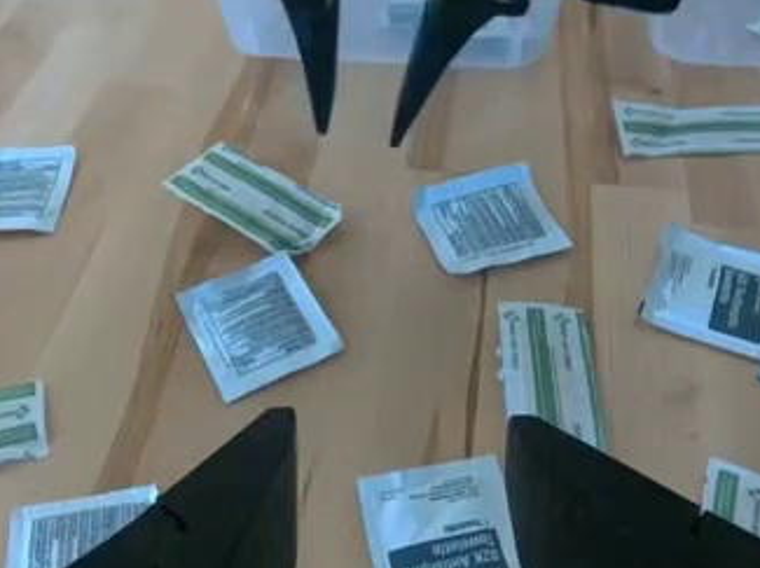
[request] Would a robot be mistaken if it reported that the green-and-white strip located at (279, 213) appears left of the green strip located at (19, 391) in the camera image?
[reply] Yes
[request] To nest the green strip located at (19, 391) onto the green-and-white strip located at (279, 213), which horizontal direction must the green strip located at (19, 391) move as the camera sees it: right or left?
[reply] Right
